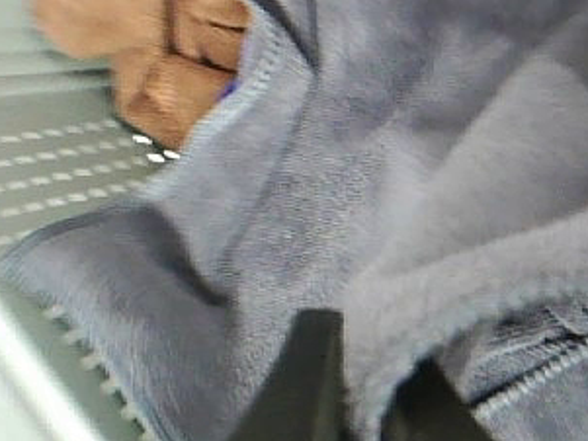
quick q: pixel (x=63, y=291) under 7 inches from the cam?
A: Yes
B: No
B
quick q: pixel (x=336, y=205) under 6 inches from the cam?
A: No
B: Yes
A
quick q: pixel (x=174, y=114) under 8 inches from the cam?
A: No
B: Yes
A
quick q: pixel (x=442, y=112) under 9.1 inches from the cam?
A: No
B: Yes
A
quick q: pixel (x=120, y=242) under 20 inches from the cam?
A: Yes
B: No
A
